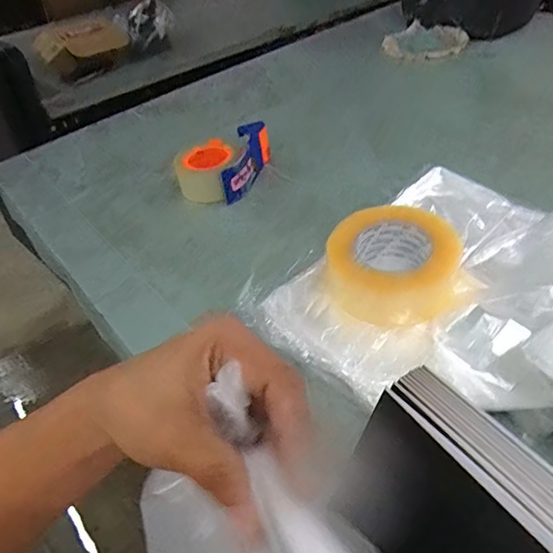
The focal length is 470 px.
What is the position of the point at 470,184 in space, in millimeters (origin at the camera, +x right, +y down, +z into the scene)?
(253, -120, 617)

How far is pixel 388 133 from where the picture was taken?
829 mm

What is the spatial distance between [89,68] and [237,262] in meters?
1.370

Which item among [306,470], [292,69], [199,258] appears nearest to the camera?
[306,470]

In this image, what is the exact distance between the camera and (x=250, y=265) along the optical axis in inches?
22.74

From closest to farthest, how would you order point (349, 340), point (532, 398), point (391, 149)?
point (532, 398) → point (349, 340) → point (391, 149)

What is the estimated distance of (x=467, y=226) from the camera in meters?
0.572

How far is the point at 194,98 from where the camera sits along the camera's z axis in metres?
1.005

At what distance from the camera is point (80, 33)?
186.3cm

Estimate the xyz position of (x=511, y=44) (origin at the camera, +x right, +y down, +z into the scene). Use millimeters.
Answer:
(533, -527, 1073)

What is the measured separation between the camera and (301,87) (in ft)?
3.385

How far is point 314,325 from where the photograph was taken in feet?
1.579

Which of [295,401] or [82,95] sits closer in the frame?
[295,401]

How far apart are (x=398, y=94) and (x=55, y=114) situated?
1.083 meters

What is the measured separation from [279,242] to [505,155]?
1.314 feet

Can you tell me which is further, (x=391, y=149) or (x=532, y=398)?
(x=391, y=149)

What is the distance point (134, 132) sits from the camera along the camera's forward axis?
3.096ft

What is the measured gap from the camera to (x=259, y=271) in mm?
565

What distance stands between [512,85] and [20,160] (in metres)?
0.958

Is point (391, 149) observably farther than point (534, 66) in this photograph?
No

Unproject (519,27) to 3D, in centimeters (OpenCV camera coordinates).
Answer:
(59.1, -60.7, 114.8)

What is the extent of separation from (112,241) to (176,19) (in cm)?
142.0

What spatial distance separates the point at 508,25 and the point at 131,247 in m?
1.059
